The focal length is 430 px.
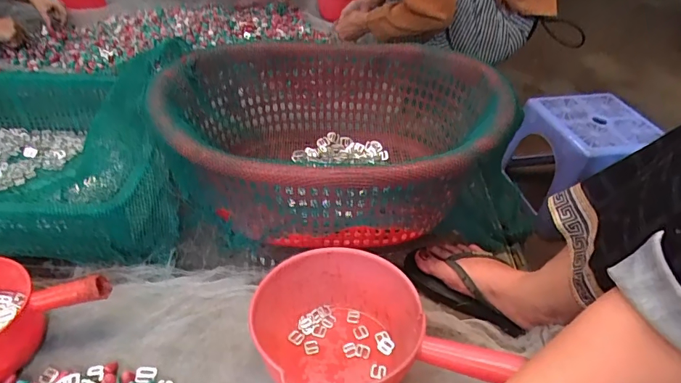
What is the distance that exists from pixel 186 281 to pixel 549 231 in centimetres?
73.2

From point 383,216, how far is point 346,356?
0.188 metres

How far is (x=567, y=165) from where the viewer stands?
2.756 feet

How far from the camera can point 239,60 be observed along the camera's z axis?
755 mm

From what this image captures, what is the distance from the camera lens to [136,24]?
108.9cm

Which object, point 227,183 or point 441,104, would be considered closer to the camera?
point 227,183

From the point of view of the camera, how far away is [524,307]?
0.534 m

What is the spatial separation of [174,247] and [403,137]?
0.489 metres

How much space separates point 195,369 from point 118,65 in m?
0.802

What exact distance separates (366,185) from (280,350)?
230 millimetres

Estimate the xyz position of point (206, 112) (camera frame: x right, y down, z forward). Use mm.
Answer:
(-233, -137, 741)

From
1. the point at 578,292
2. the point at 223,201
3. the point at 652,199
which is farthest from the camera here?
the point at 223,201

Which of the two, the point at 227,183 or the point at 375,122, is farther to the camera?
the point at 375,122

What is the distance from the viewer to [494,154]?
22.27 inches

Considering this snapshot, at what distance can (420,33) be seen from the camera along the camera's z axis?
89.9 centimetres

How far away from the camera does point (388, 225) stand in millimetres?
615

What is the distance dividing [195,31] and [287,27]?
282mm

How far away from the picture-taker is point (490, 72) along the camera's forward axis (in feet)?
2.053

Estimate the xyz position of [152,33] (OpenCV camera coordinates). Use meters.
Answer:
(-0.472, -0.396, 1.066)

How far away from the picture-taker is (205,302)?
0.578m

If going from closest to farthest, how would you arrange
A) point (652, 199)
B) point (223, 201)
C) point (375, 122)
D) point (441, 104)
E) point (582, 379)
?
point (582, 379), point (652, 199), point (223, 201), point (441, 104), point (375, 122)

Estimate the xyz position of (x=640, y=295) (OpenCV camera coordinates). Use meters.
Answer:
(0.196, 0.068, 0.278)

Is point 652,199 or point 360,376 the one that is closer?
point 652,199
